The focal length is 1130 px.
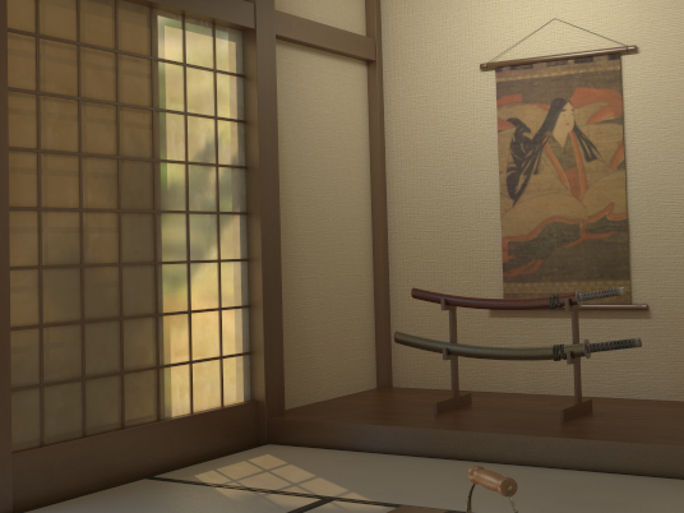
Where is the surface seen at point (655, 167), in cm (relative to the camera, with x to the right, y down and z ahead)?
(176, -50, 643)

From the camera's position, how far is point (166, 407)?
18.1 ft

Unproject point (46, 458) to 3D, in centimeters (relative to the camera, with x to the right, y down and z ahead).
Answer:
(-124, 84, 475)

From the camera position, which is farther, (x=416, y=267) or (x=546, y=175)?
(x=416, y=267)

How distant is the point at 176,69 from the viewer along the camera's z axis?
5.61 metres

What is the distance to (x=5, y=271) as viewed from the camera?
4.50 m

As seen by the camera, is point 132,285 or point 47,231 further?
point 132,285

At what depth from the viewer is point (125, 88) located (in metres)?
5.28

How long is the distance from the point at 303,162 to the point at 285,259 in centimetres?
60

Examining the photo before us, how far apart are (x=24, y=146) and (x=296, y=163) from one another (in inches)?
82.7

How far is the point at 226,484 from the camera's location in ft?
16.5

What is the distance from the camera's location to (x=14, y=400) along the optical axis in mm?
4667

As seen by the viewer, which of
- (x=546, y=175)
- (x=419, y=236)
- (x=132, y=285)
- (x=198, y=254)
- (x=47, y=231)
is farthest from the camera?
(x=419, y=236)

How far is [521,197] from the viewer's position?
682cm

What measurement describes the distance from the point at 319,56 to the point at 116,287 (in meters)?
2.25

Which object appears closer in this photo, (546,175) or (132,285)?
(132,285)

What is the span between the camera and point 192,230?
18.7 feet

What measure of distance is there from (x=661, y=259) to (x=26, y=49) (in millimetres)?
3674

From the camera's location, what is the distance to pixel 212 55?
5.87 meters

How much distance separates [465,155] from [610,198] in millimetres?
953

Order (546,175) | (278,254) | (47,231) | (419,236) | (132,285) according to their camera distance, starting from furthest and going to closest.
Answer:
(419,236)
(546,175)
(278,254)
(132,285)
(47,231)

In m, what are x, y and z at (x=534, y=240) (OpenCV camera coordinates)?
(1.14, -0.10, 6.78)

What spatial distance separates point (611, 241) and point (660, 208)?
33cm
